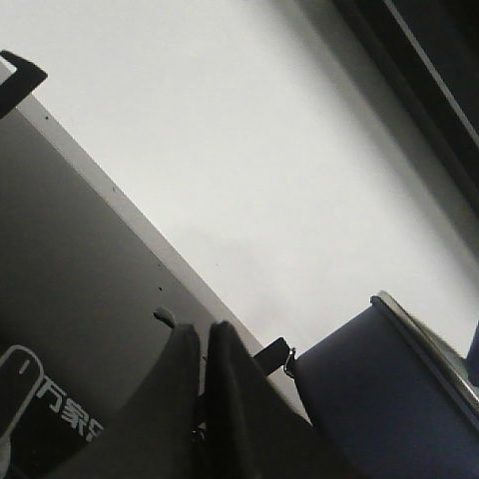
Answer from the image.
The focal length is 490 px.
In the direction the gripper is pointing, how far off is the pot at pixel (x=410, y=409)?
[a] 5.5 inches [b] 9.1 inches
a
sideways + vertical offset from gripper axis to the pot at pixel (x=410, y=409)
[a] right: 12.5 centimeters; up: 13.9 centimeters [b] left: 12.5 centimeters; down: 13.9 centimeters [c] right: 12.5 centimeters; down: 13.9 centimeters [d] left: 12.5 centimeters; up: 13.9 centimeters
c
